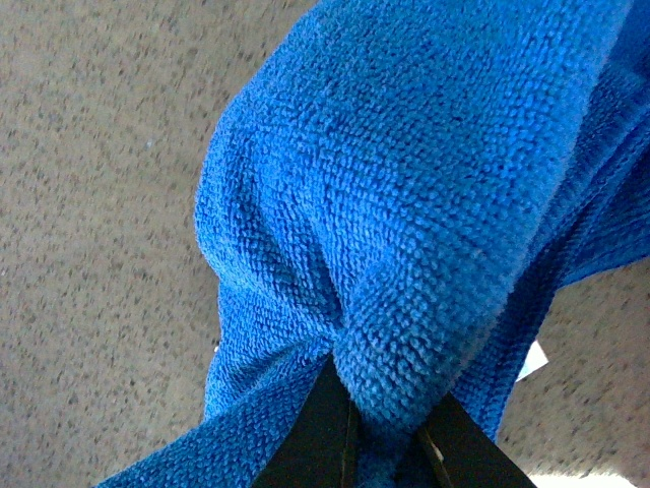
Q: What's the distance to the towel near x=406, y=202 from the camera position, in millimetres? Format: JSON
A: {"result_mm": 67}
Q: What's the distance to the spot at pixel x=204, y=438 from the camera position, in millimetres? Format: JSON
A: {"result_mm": 84}
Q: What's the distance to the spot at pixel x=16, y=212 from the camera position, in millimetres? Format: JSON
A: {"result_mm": 208}
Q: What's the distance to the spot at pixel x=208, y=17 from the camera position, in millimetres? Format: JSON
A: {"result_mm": 182}
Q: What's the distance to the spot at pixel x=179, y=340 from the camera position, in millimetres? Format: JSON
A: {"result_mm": 186}
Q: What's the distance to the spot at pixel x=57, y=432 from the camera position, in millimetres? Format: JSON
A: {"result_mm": 202}
